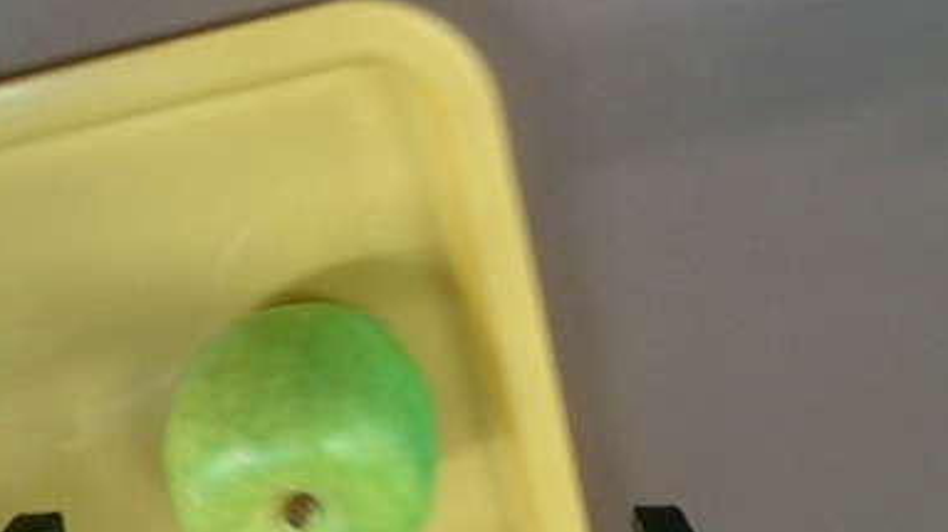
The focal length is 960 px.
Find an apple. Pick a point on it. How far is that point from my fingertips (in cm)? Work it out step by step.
Where the fingertips would meet: pixel (351, 528), depth ≈ 16.4 cm
Apple: pixel (300, 421), depth ≈ 25.8 cm
Forward = object depth - fingertip depth = 25.8 - 16.4 = 9.4 cm
Right of the fingertips ≈ -2.0 cm
Down from the fingertips ≈ 0.5 cm
Total distance = sqrt(forward^2 + right^2 + down^2) = sqrt(9.4^2 + (-2.0)^2 + 0.5^2) = 9.6 cm
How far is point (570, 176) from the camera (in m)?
0.303
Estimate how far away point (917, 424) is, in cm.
34.1
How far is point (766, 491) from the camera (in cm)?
35.1
